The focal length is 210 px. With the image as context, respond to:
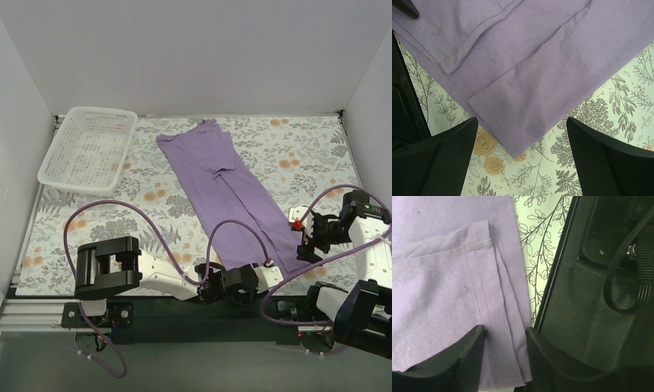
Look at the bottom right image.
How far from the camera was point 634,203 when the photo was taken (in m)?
0.15

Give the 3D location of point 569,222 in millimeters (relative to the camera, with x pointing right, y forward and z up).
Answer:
(34, 157, 53)

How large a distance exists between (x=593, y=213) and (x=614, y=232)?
20 mm

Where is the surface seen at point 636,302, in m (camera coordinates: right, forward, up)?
(0.072, 0.137, -0.006)

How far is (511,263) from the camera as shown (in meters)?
0.15

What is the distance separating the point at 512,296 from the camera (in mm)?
153

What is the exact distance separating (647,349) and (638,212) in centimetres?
9.7

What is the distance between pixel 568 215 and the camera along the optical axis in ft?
0.52

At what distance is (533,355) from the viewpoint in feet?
0.36

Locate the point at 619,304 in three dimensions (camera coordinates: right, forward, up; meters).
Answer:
(0.070, 0.155, -0.008)

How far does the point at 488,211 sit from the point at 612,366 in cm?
14.6

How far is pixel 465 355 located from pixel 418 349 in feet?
0.28

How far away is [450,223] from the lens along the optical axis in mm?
155

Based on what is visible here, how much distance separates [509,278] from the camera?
0.506 ft

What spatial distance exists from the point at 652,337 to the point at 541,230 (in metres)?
0.11

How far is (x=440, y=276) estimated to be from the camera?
6.01 inches

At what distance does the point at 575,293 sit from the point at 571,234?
4.3 centimetres

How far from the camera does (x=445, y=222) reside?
15.5cm
